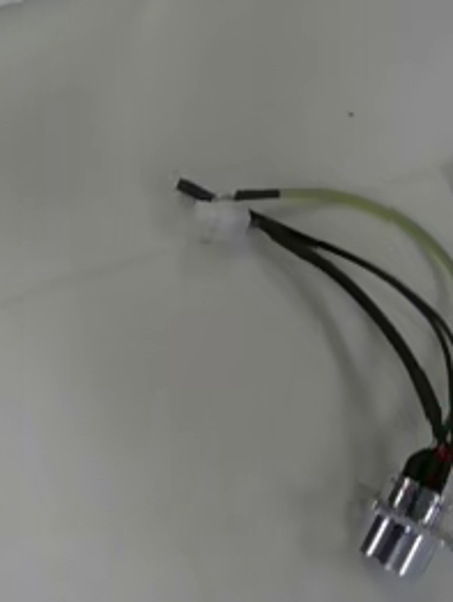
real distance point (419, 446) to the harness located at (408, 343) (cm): 4.0
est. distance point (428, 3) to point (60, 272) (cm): 21.3
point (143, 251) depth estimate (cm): 36.8
